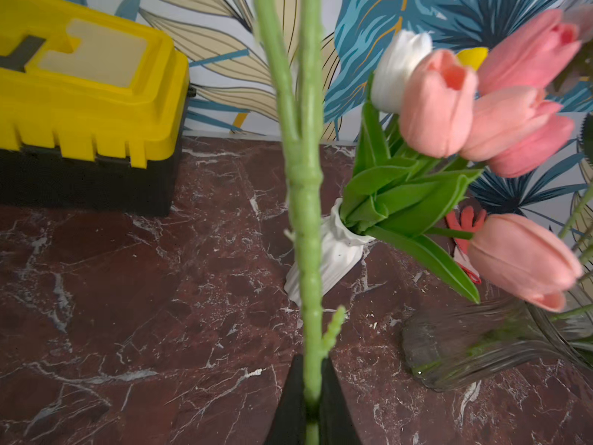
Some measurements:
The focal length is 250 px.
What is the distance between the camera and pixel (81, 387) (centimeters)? It's 26.6 cm away.
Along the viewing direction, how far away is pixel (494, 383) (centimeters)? Around 40.4 cm.
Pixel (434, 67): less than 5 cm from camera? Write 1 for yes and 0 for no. 0
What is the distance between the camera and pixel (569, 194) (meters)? That's 0.559 m.
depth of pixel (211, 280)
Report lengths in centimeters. I'd estimate 35.9 cm.
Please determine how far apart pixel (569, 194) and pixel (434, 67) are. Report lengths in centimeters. Best guess: 75.1 cm.
